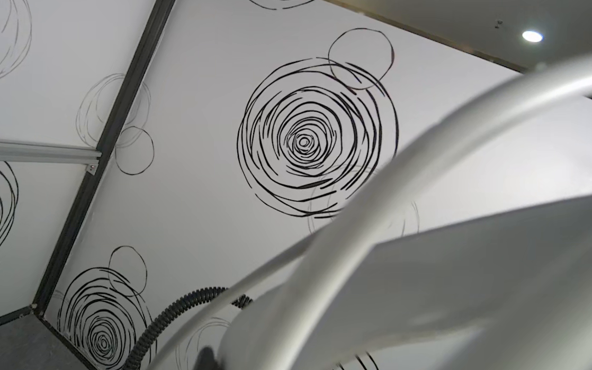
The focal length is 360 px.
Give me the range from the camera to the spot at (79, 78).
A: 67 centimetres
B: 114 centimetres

A

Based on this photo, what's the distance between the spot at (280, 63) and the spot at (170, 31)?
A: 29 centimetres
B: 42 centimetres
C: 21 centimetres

A

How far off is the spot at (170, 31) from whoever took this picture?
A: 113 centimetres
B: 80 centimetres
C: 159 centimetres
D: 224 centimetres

B

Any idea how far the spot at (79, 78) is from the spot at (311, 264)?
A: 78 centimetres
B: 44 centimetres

A

